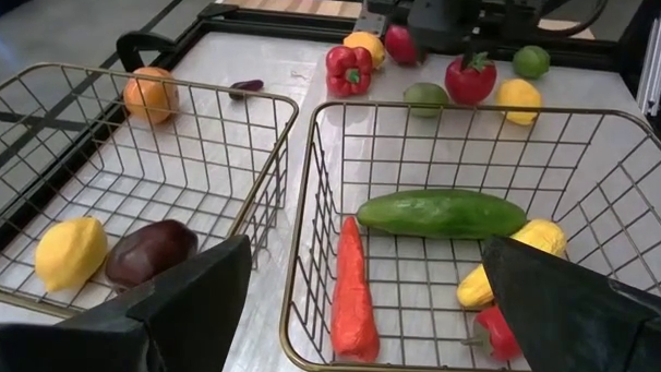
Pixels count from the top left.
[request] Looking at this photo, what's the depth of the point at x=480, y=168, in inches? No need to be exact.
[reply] 17 inches
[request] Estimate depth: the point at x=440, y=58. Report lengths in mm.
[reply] 615 millimeters
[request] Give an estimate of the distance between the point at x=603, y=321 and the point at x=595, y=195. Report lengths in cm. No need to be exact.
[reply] 44 centimeters
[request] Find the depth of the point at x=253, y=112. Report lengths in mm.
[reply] 515 millimeters
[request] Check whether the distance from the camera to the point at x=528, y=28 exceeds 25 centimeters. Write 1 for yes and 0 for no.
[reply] 1
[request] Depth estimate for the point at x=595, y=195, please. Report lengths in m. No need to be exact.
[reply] 0.41 meters
